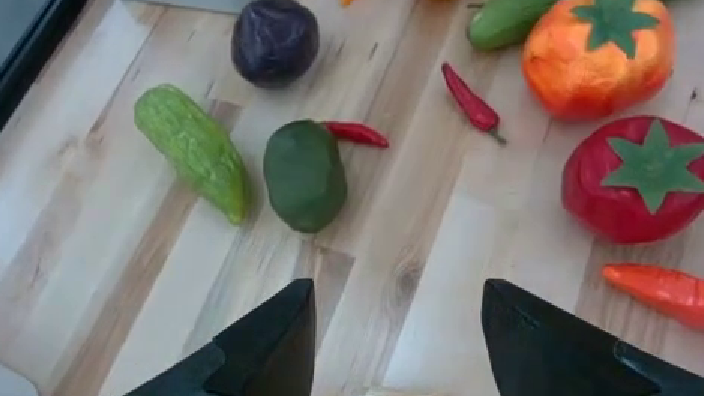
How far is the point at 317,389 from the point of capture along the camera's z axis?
0.28 metres

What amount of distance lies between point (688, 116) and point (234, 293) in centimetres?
30.6

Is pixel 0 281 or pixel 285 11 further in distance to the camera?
pixel 0 281

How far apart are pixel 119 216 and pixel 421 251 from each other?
0.23 metres

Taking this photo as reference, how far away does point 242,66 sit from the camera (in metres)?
0.35

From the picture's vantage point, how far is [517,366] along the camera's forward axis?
0.09 meters

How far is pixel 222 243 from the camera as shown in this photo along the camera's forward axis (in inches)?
13.34

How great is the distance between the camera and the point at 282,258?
323 millimetres

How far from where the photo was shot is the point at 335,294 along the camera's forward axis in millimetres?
304

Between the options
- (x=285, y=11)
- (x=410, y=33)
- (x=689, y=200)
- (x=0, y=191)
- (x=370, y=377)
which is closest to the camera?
(x=689, y=200)

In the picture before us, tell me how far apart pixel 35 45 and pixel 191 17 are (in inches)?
6.01

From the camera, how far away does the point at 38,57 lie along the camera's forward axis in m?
0.46

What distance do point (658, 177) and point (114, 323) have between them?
1.121ft

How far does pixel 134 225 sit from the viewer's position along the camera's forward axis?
36.3cm

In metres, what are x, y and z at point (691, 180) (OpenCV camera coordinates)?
(0.154, -0.008, 0.219)

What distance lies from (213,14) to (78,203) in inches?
7.74

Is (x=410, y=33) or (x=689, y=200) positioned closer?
(x=689, y=200)

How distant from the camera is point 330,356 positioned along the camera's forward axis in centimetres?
29.0

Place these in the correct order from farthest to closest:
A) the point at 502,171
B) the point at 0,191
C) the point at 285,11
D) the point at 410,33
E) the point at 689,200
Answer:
1. the point at 0,191
2. the point at 410,33
3. the point at 285,11
4. the point at 502,171
5. the point at 689,200

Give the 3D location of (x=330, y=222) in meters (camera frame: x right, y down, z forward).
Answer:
(-0.014, 0.017, 0.325)

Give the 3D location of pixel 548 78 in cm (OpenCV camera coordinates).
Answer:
(11.3, -6.8, 28.1)

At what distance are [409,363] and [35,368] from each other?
264 mm

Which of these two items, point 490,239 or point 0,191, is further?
point 0,191
